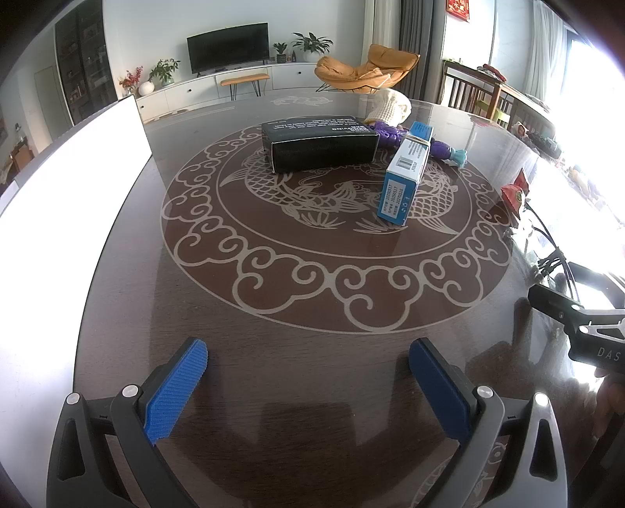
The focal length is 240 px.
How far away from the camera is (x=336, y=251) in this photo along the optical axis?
15.6 cm

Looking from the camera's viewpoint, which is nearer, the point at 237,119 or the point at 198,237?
the point at 198,237

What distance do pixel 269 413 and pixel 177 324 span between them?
2.88 inches

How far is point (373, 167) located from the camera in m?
0.222

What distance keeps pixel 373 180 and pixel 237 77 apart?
266.1cm

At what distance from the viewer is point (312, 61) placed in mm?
1868

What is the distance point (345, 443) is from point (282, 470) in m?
0.032

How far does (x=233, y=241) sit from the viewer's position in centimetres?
16.2

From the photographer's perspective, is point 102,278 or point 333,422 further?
point 102,278

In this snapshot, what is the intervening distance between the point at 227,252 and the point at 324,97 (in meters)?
0.441

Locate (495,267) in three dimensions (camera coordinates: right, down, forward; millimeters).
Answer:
(149, -2, 148)

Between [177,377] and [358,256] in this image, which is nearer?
[177,377]

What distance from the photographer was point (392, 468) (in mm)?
80

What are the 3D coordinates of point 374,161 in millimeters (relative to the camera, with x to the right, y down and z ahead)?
(72, -115, 231)

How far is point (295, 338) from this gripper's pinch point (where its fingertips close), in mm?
10

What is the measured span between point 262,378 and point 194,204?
15.5 centimetres

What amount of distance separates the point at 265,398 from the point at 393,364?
0.066 metres

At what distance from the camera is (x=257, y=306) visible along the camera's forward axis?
0.132m

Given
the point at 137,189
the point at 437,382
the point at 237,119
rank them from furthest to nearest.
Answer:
the point at 237,119 > the point at 137,189 > the point at 437,382

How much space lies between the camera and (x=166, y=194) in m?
0.203

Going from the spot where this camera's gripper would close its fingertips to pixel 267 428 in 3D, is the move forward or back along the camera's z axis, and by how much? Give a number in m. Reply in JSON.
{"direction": "back", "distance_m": 0.036}

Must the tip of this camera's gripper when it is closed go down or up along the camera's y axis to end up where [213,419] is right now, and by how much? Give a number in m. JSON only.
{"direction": "down", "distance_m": 0.038}

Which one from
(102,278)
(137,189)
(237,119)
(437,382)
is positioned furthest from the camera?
(237,119)

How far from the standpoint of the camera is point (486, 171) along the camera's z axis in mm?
249

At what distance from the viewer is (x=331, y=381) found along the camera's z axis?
10.8 centimetres

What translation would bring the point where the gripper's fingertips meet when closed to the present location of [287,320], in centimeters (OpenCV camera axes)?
(-1.0, -0.8, -0.3)

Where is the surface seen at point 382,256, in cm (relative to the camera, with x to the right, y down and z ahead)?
(5.0, -0.9, 15.3)
